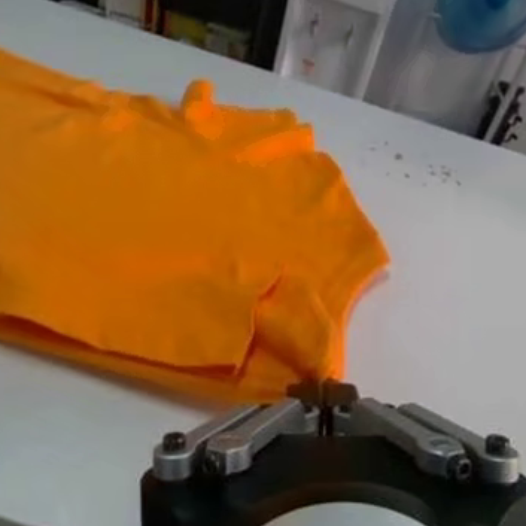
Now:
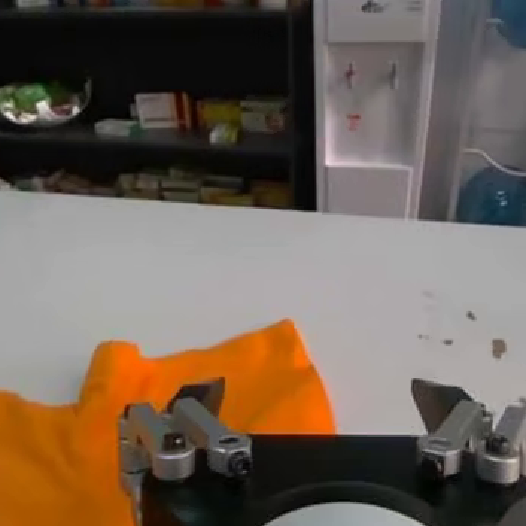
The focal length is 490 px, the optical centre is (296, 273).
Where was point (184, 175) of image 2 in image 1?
hidden
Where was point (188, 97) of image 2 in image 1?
[158, 4]
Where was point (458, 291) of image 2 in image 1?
[383, 134]
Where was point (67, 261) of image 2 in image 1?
[135, 57]
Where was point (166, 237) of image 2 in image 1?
[201, 64]
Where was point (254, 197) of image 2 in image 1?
hidden
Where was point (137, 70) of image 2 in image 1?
out of view
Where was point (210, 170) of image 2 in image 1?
hidden
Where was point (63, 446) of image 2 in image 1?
[168, 129]
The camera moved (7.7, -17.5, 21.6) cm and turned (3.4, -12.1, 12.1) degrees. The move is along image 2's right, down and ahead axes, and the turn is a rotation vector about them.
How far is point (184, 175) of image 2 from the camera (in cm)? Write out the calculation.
Match in image 1: hidden, so can't triangulate
Estimated depth: about 179.2 cm
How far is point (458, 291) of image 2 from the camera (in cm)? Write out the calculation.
Match in image 1: (383, 134)
Lens distortion: small
With the camera's turn undone = (383, 134) rotated by (-3.4, 12.1, -12.1) degrees = (462, 131)
Disparity in y = 131 - 291 = -160 px
Pixels from centre = 131 - 273 = -142 px
Depth = (focal length * move down - pixels from centre * move ahead) / disparity = (490 * (-17.5) - (-142) * 21.6) / (-160) = (-8575 - (-3067.2)) / (-160) = -5507.8 / (-160) = 34.4 cm
